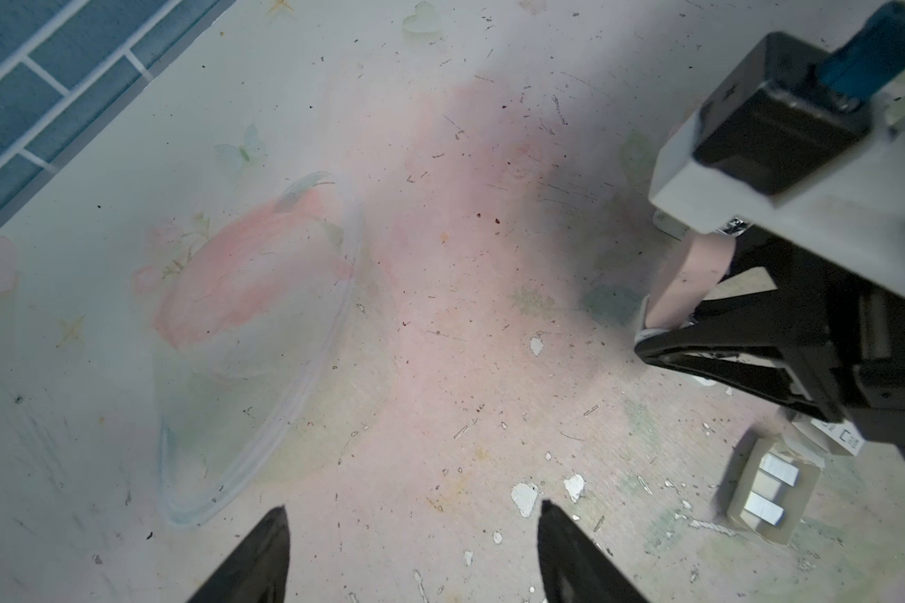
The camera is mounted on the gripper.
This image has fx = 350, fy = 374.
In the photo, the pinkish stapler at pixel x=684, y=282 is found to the right of the gripper.
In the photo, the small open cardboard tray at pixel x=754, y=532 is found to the right of the gripper.
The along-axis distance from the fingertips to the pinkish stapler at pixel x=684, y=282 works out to 9 centimetres.
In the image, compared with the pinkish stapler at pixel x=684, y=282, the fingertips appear lower.
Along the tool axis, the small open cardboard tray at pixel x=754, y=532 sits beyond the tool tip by 9 centimetres.
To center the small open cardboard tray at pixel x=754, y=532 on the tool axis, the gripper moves 23 centimetres right and 14 centimetres down.
